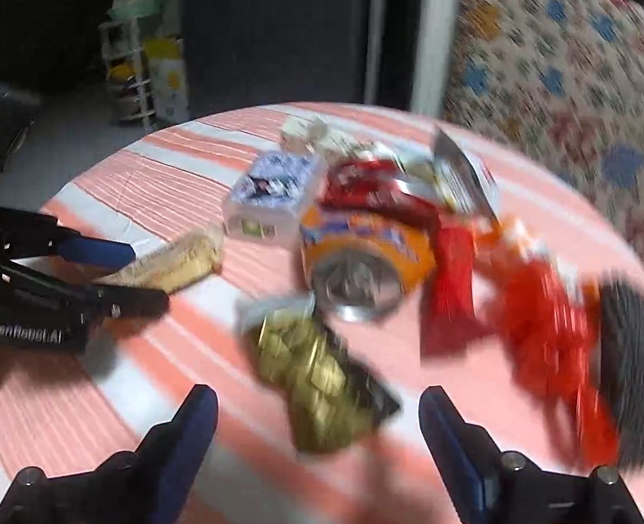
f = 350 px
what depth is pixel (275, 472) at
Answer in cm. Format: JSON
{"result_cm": 13.6}
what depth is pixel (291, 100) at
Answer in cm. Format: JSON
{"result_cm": 91.0}
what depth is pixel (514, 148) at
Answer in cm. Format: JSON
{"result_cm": 62.9}
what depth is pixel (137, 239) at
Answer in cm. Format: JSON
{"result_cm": 25.0}
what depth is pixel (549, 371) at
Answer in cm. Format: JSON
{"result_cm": 14.7}
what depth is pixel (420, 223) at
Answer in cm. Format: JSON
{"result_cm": 21.1}
